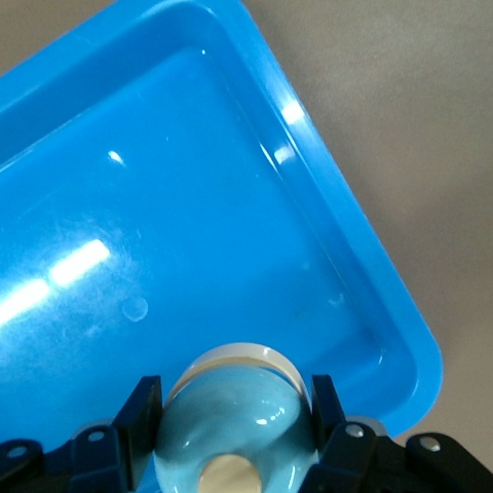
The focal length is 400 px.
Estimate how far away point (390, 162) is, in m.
0.231
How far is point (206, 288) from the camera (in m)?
0.236
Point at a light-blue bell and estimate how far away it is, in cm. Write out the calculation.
Position in the image: (228, 426)
Edges: (162, 418), (310, 418)
Span in pixels = 310 - 162 = 148 px
True span ≈ 5.1 cm
Depth = focal length × true span / span in pixels = 400 × 5.1 / 148 = 13.8 cm
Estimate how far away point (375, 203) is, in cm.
23.3
